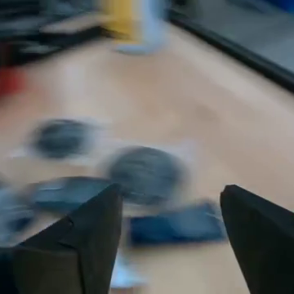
5.7 cm of clearance, enough for the round packet at 144,173? Answer yes or no. Answer: no
